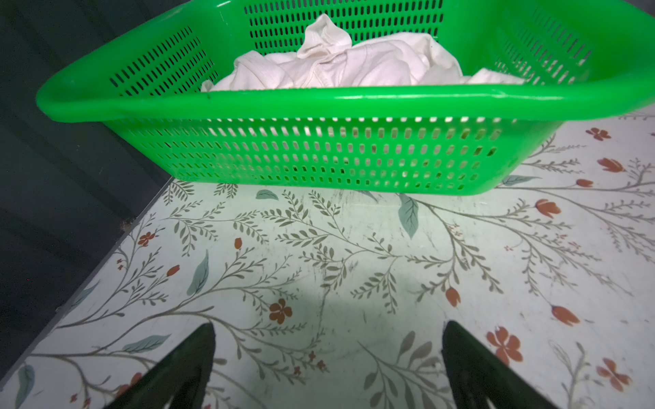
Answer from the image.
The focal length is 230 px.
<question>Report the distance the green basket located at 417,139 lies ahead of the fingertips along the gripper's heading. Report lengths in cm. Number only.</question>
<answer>7.0</answer>
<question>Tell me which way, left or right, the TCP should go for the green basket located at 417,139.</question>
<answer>right</answer>
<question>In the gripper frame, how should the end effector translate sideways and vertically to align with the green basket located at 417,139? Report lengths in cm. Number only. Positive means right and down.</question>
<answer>(5.2, -6.0)</answer>
